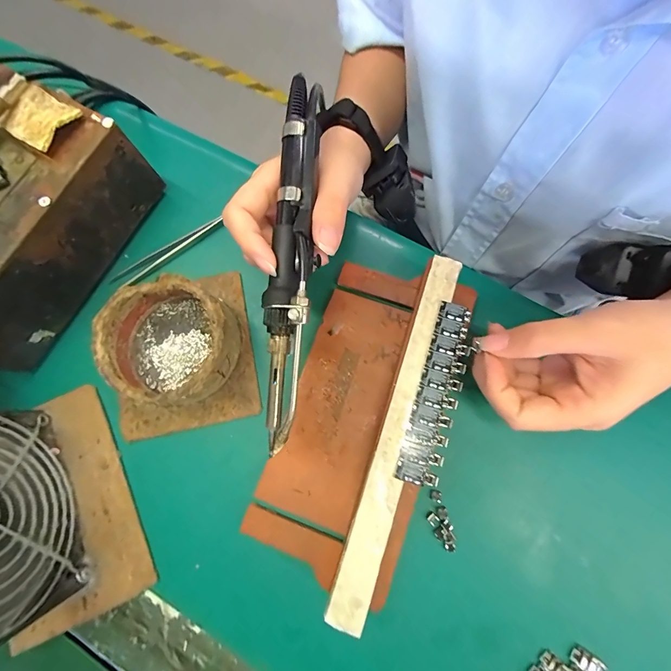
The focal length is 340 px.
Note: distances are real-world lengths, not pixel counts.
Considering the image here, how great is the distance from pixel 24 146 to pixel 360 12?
0.891 feet

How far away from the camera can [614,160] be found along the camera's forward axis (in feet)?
0.60

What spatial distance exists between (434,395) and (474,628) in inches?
5.93

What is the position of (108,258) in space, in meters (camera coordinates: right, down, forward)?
(-0.176, -0.060, 0.261)

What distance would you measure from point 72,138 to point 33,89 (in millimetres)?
40

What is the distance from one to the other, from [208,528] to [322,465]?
0.305 ft

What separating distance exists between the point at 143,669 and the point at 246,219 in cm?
28.6

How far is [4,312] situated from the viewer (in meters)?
0.21

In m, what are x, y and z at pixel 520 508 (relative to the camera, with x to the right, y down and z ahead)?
(0.123, 0.115, 0.224)

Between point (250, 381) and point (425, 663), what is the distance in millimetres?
210

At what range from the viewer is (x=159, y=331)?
0.25m

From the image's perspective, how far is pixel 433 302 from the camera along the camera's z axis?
212 millimetres

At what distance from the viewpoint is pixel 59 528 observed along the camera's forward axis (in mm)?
209

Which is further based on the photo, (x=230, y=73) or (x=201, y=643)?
(x=230, y=73)

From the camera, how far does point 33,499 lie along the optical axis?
20.3cm

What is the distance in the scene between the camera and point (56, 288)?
23.3 cm

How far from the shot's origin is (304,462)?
227 mm

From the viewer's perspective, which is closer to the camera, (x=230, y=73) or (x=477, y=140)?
(x=477, y=140)

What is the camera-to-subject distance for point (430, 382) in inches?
7.92

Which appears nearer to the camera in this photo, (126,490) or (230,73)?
(126,490)

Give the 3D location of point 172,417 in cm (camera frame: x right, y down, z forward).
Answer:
(-11.7, 5.9, 24.1)
